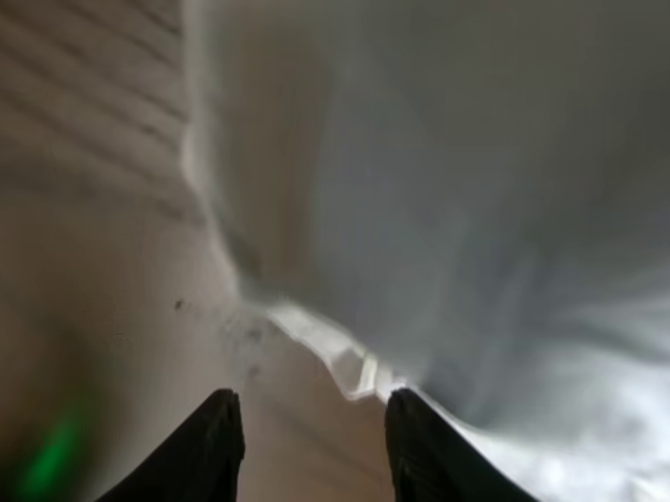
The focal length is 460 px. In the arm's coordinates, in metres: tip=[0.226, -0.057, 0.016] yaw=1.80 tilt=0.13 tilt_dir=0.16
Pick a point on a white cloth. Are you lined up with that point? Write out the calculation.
White cloth: pixel (471, 161)
Going straight down, the gripper lands at: (312, 316)
Offset right in the image ~ 0.032 m
Offset up in the image ~ 0.045 m
Image right, in the arm's axes = (cos(yaw), sin(yaw)) = (cos(1.80), sin(1.80)) = (-0.227, 0.974)
Image up, in the arm's axes = (-sin(yaw), cos(yaw)) = (-0.974, -0.227)
Move = offset right * image right + offset up * image up = 0.032 * (-0.227, 0.974) + 0.045 * (-0.974, -0.227) = (-0.051, 0.021) m
Target = tip + move = (0.226, -0.057) + (-0.051, 0.021) = (0.175, -0.036) m
Length of the move = sqrt((-0.051)**2 + 0.021**2) = 0.055 m
Lined up (within 0.02 m)? 0.055 >= 0.02, so no
